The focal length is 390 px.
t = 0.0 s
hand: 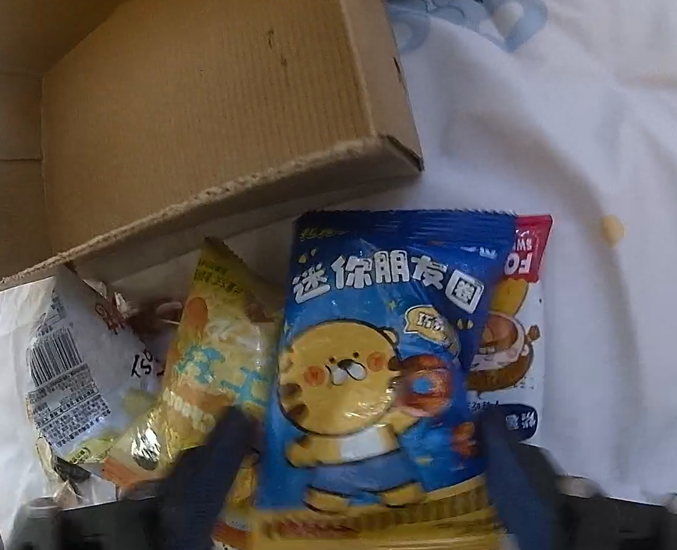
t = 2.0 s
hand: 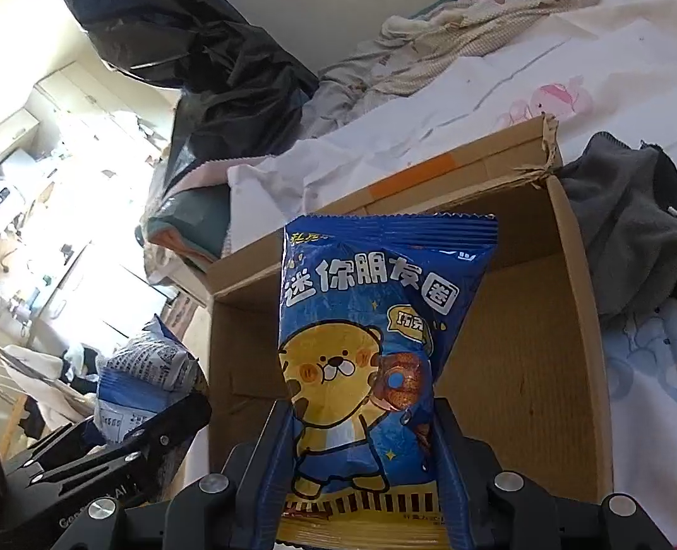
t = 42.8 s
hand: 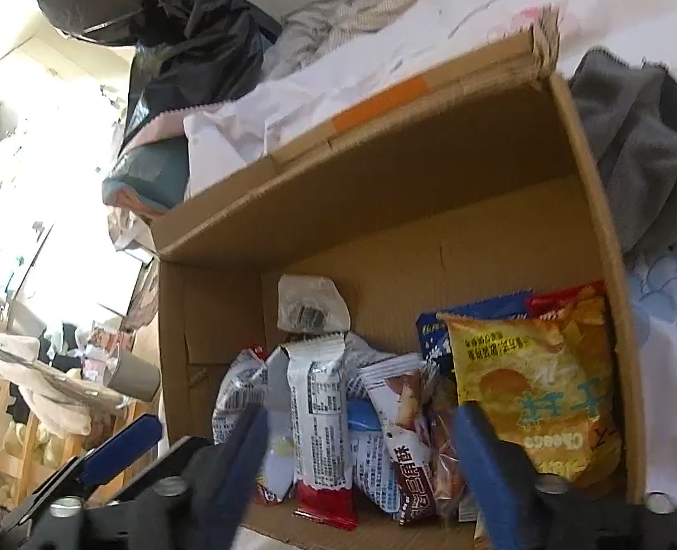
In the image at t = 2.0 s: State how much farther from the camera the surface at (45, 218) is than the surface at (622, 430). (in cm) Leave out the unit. 212.3
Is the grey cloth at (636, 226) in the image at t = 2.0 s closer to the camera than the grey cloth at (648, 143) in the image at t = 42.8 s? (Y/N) N
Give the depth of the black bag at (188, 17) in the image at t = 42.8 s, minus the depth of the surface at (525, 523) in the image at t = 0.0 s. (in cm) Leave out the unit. 70.2
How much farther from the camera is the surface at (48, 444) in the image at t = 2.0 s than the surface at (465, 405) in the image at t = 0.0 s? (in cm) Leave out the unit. 7.2
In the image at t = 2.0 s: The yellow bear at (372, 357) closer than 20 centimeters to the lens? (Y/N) Y
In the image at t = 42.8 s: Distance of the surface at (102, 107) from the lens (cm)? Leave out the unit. 261.5
